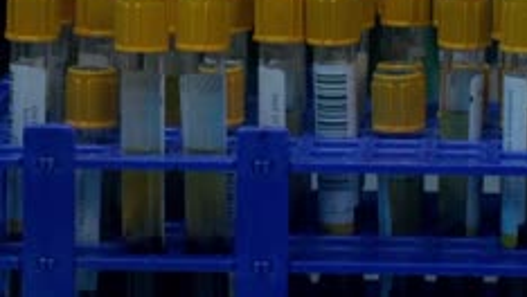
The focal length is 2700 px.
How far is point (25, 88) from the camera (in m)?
0.82
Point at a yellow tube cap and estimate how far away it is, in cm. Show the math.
Position in the image: (399, 100)
Edges: (395, 133), (402, 66)
Span in pixels = √((402 - 395)² + (133 - 66)²) = 67 px
True span ≈ 2.0 cm
Distance from the camera = focal length × true span / span in pixels = 2700 × 2.0 / 67 = 80.6 cm
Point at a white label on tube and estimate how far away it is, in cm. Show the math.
Position in the image: (514, 145)
Edges: (512, 241), (516, 77)
Span in pixels = √((516 - 512)² + (241 - 77)²) = 164 px
True span ≈ 4.9 cm
Distance from the camera = focal length × true span / span in pixels = 2700 × 4.9 / 164 = 80.7 cm
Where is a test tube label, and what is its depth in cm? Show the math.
Position in the image: (21, 118)
Edges: (10, 232), (32, 66)
Span in pixels = √((32 - 10)² + (232 - 66)²) = 167 px
True span ≈ 5.1 cm
Distance from the camera = focal length × true span / span in pixels = 2700 × 5.1 / 167 = 82.5 cm
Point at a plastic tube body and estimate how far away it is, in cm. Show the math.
Position in the image: (523, 133)
Edges: (514, 246), (525, 55)
Span in pixels = √((525 - 514)² + (246 - 55)²) = 191 px
True span ≈ 5.7 cm
Distance from the camera = focal length × true span / span in pixels = 2700 × 5.7 / 191 = 80.6 cm
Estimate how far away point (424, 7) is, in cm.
84.8
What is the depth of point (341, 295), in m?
0.82
